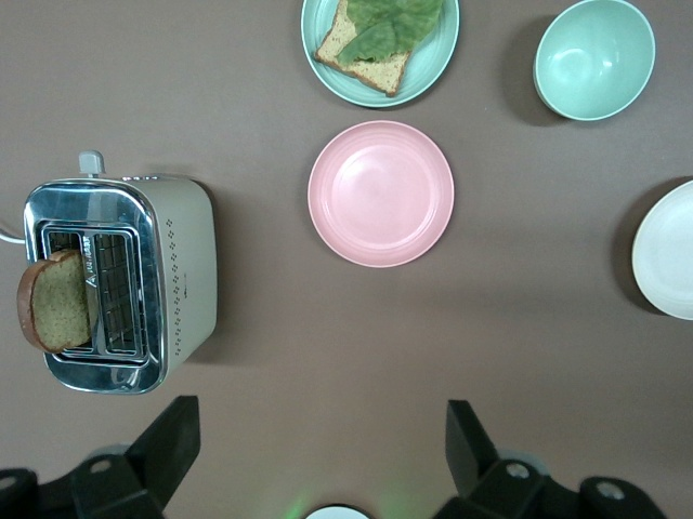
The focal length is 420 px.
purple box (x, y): can't see any purple box
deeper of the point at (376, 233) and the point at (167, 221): the point at (376, 233)
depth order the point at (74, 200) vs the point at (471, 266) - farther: the point at (471, 266)
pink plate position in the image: (380, 194)
